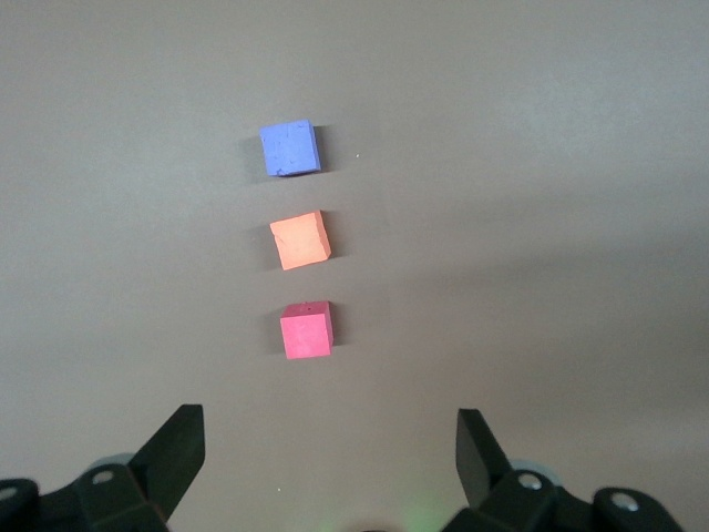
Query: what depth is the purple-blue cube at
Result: Approx. 20.6 in.
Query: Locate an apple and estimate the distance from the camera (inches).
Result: Not in frame.
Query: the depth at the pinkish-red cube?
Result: Approx. 22.5 in.
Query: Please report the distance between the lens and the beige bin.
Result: Can't see any beige bin.
